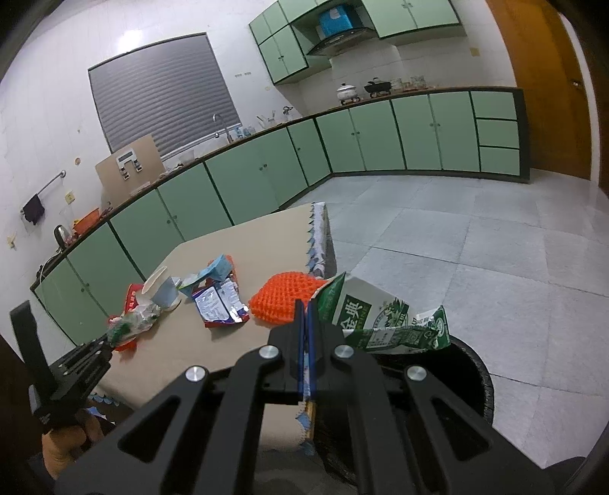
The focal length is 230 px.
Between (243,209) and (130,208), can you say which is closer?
(130,208)

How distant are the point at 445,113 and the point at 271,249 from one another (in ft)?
5.94

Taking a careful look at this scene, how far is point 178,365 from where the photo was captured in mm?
286

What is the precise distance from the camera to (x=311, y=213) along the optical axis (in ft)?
1.87

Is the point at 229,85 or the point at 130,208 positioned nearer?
the point at 130,208

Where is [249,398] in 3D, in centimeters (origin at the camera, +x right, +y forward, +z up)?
(-1.6, 5.6, -4.3)

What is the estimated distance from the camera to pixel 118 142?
142.9 centimetres

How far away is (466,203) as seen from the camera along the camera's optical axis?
126.4cm

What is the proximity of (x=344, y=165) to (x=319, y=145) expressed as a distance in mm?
353

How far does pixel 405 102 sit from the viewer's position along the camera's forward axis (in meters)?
1.54

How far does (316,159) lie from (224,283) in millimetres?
2273

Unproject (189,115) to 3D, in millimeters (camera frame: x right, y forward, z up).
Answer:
(-1160, 1843, 1340)

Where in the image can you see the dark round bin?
(472,376)

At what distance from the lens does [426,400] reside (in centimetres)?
5.1

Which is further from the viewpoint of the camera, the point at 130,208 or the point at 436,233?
the point at 130,208

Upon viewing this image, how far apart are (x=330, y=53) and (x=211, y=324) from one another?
9.186ft

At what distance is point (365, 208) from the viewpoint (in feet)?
5.48

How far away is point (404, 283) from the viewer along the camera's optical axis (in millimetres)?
947
